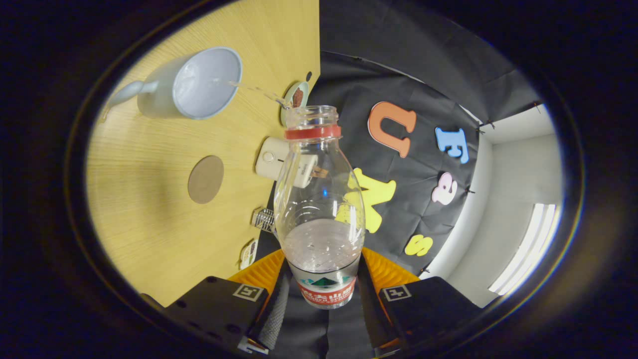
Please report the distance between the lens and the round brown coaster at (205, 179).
The distance between the lens and the round brown coaster at (205, 179) is 24.9 cm.
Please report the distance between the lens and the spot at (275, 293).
The distance between the lens and the spot at (275, 293) is 7.3 cm.
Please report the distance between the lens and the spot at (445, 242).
The distance between the lens and the spot at (445, 242) is 105.2 cm.
